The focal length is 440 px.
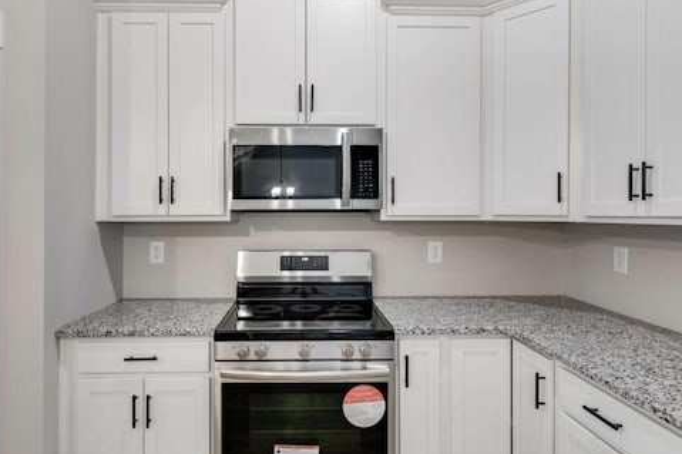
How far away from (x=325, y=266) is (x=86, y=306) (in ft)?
4.00

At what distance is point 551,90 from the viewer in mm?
2104

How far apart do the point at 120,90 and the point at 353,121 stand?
118 cm

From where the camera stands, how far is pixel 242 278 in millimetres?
2415

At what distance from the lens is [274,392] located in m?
1.89

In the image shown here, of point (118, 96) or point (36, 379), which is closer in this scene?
point (36, 379)

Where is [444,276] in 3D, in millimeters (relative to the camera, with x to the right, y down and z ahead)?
(599, 288, 2653)

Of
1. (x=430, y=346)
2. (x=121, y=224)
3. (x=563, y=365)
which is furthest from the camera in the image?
(x=121, y=224)

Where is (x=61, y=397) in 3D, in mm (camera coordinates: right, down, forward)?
(-1182, 722, 1804)

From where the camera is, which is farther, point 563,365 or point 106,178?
point 106,178

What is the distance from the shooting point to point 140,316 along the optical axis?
2.06 meters

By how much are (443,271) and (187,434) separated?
1602mm

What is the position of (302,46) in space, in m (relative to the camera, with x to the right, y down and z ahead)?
(-0.19, -0.90, 2.14)

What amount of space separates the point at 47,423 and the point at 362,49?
217cm

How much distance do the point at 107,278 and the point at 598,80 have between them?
248 centimetres

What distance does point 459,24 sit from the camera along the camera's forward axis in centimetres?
225

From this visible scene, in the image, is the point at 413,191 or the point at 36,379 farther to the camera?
the point at 413,191

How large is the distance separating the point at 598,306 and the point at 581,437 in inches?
40.6

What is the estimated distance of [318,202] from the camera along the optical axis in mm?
2176

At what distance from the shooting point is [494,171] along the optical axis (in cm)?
227

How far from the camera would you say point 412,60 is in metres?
2.24

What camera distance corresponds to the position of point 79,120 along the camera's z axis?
6.29 feet

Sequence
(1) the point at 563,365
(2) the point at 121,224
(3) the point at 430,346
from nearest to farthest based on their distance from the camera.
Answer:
(1) the point at 563,365 → (3) the point at 430,346 → (2) the point at 121,224
